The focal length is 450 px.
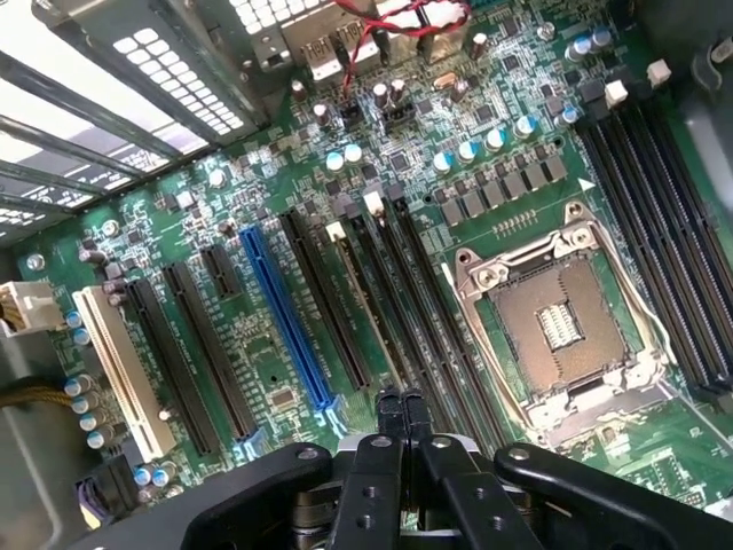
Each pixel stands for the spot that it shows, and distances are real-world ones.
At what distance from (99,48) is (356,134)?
11.6cm

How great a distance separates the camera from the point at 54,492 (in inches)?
7.78

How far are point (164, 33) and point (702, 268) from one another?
0.234 metres

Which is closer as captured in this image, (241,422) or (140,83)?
(140,83)

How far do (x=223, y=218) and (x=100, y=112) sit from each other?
75mm

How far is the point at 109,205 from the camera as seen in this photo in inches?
8.63

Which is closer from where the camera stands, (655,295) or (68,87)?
(68,87)

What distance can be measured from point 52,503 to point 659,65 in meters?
0.323

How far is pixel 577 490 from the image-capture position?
8.9 centimetres

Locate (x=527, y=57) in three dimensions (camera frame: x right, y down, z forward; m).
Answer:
(0.076, -0.104, 0.210)

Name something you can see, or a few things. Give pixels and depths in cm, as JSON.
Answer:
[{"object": "open CPU socket", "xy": [559, 324], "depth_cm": 21.0}, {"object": "motherboard", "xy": [258, 366], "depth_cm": 21.8}]

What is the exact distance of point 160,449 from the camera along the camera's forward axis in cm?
20.5

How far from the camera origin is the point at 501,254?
0.208 m

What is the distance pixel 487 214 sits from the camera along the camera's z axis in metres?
0.211

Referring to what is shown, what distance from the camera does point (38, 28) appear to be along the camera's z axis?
11.1cm

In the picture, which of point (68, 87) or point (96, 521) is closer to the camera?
point (68, 87)

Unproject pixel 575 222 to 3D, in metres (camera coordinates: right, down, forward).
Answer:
(0.096, -0.026, 0.206)

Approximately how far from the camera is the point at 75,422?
219mm
